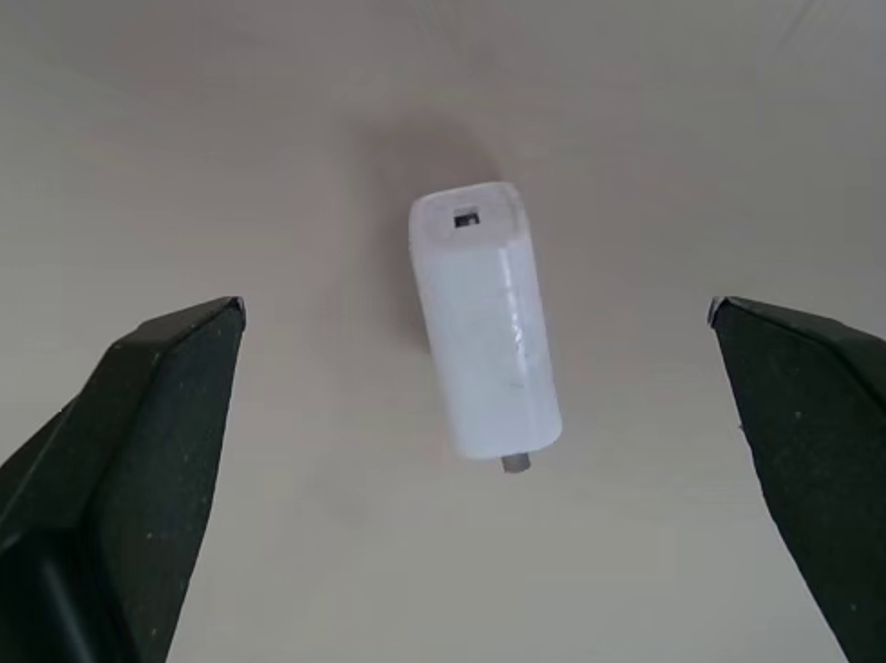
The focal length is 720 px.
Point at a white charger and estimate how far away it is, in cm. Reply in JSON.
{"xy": [481, 324], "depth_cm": 13.6}
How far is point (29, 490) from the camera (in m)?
0.061
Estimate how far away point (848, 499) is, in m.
0.072
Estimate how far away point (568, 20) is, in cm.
13.6
